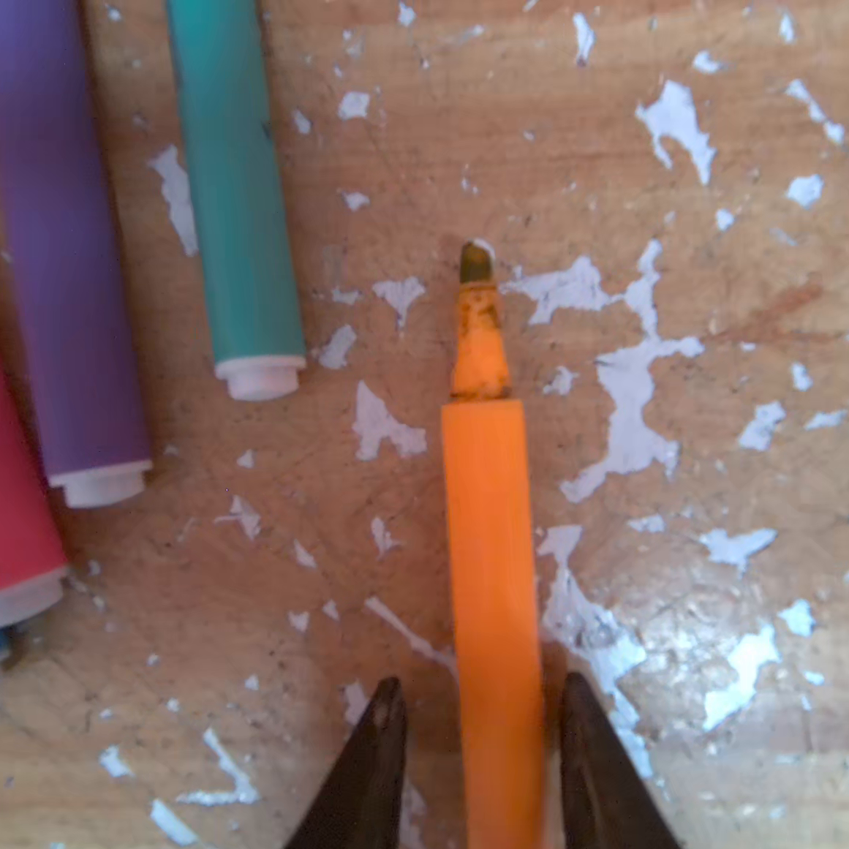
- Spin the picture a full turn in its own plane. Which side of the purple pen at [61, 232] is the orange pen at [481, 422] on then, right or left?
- right
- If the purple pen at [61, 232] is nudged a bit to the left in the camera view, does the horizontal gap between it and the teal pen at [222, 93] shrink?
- no
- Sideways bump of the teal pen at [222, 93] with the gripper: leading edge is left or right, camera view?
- left
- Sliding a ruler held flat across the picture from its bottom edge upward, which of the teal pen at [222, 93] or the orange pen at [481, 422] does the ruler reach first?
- the orange pen
